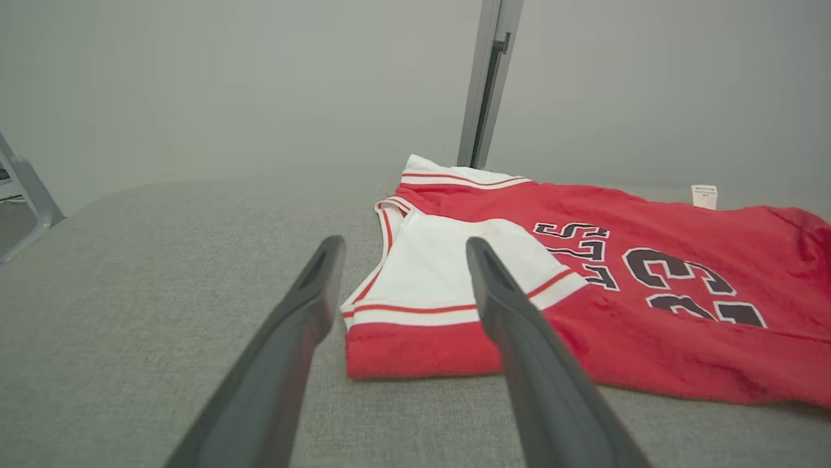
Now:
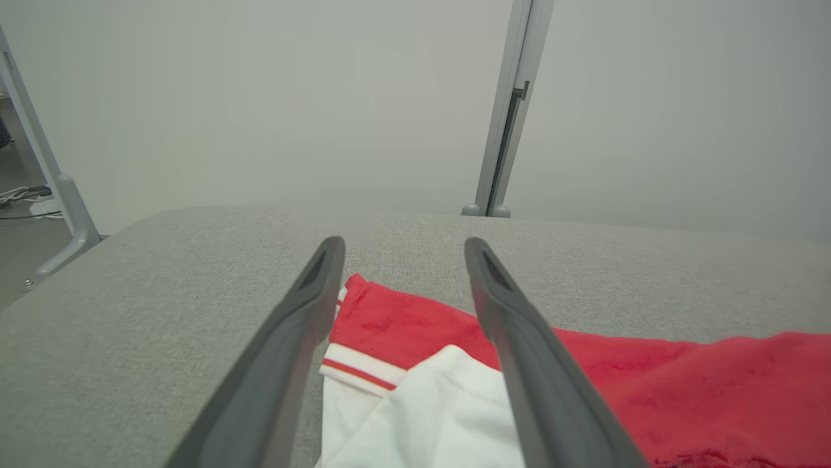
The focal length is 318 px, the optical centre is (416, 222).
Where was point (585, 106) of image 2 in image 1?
[570, 57]
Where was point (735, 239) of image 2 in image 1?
[721, 194]
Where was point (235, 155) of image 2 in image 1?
[198, 124]
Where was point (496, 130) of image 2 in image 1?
[477, 86]
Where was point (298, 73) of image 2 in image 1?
[258, 28]
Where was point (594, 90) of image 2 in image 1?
[580, 39]
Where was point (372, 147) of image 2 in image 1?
[346, 110]
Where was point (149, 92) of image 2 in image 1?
[96, 59]
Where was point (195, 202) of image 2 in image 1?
[162, 177]
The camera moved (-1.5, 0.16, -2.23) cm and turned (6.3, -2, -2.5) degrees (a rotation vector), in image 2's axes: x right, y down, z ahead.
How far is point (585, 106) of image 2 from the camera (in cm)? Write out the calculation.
In image 1: (570, 57)
Lens distortion: small
Corrected for the turn = (570, 57) rotated by (-6.3, 2, 2.5) degrees = (582, 103)
Disparity in x = 582 - 585 = -3 px, too small to triangulate
Estimated depth ≈ 61.5 cm
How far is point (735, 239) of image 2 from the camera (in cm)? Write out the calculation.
In image 1: (721, 194)
Lens distortion: too large to triangulate
Estimated depth ≈ 41.5 cm
